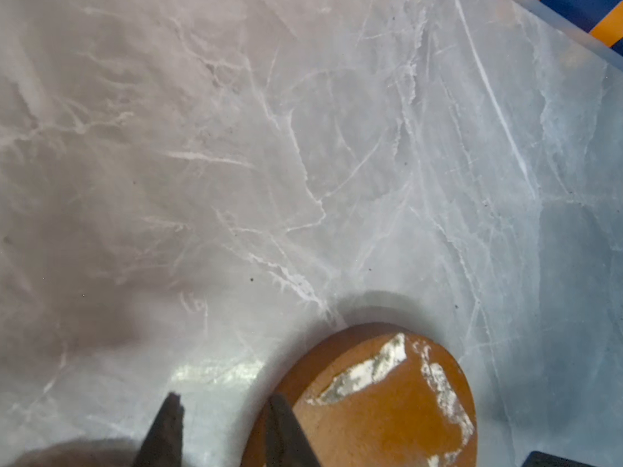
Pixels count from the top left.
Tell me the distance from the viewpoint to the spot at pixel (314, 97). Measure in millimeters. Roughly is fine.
~133 mm.

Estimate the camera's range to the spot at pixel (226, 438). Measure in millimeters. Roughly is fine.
~127 mm.

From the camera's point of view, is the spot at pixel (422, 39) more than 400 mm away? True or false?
False.

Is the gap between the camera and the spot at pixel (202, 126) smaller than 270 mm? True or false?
True.

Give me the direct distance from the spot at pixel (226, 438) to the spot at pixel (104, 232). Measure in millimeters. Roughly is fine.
~76 mm.

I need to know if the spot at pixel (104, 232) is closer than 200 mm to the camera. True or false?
True.

